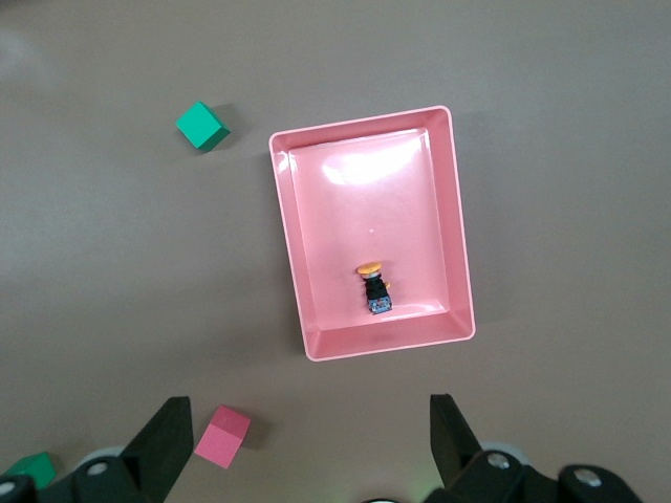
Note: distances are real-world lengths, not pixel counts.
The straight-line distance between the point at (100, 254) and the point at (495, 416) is 71.9 cm.
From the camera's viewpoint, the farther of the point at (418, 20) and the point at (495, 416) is the point at (495, 416).
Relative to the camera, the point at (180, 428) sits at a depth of 14.0 cm.
